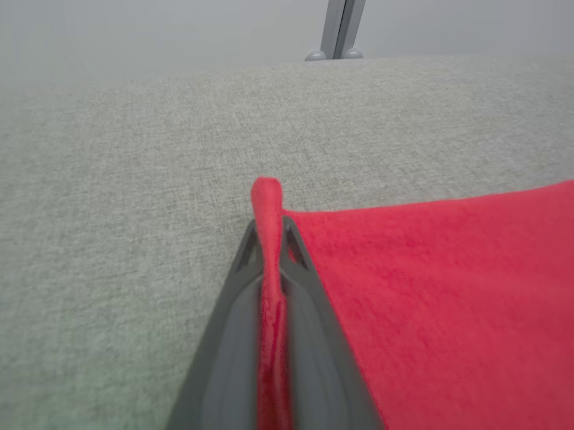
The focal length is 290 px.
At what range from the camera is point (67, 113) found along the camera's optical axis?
0.157m

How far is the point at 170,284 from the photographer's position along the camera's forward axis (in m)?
0.095

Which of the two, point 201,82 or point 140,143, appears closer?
point 140,143

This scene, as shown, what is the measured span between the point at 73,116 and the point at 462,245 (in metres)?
0.200

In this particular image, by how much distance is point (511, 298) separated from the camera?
0.312 ft

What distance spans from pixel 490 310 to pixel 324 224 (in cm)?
5.9

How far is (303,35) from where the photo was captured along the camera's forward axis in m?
0.468

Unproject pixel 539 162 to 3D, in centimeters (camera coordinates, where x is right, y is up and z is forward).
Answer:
(12.6, 2.7, 14.5)

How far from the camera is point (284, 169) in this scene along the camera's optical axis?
132mm

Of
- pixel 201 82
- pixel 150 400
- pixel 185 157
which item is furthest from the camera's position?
pixel 201 82

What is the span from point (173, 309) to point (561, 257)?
13.6 centimetres

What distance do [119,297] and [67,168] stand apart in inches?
2.94

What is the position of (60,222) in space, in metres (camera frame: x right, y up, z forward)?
(-0.087, -0.003, 0.108)

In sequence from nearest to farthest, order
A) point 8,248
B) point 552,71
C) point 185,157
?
point 8,248, point 185,157, point 552,71

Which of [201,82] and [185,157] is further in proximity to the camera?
[201,82]

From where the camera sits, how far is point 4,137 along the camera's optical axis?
0.464 feet

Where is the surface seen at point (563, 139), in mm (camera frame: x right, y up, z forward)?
(154, 42, 160)

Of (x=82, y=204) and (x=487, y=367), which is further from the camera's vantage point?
(x=82, y=204)

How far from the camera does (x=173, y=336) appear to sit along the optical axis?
8.6 cm

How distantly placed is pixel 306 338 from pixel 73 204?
0.107 m

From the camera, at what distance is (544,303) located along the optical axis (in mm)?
95

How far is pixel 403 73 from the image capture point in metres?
0.205

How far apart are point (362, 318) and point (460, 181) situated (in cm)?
8.3
